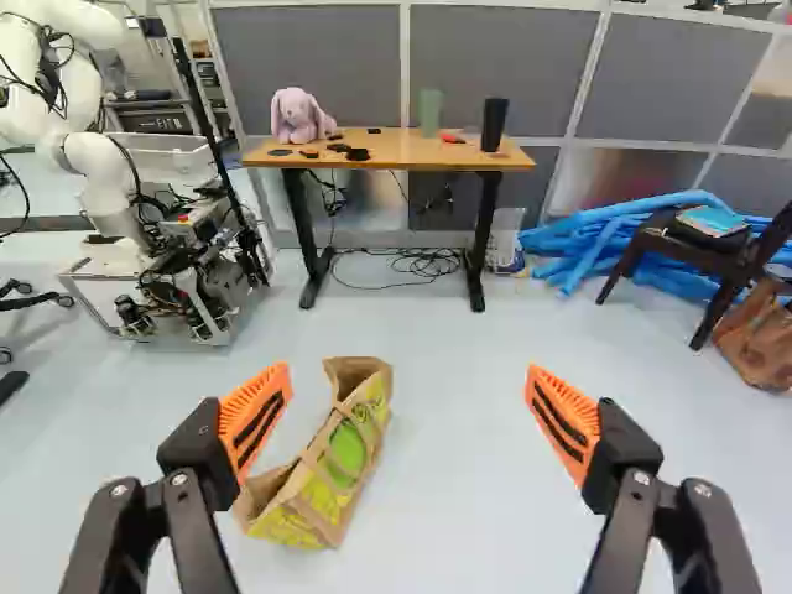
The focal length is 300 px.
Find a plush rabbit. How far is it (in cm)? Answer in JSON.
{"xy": [301, 123], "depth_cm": 105.3}
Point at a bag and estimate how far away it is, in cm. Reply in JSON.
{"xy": [298, 504], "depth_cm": 61.2}
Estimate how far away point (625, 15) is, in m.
1.11
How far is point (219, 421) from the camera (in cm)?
10.7
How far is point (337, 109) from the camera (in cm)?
130.8
